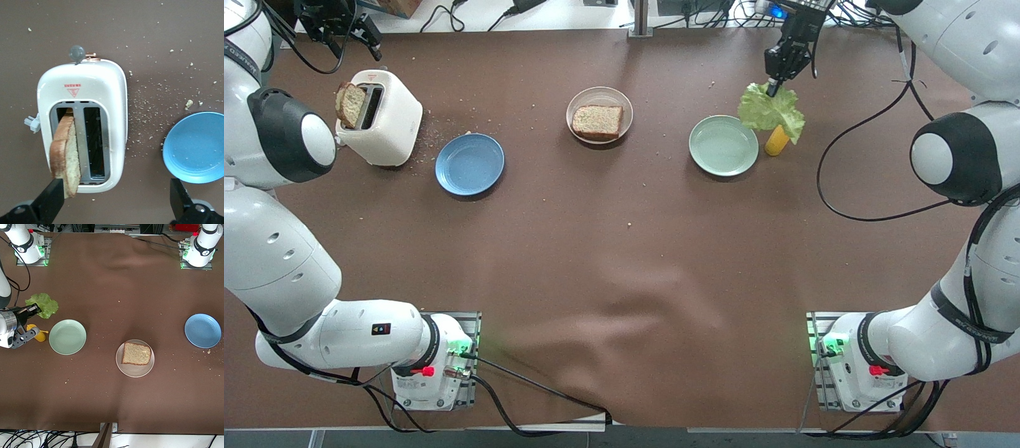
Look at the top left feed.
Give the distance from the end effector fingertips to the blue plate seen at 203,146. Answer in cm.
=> Approx. 35.9 centimetres.
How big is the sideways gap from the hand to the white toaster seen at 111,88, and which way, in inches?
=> Left: 0.6 inches.
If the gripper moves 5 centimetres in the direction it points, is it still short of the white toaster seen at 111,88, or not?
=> Yep.
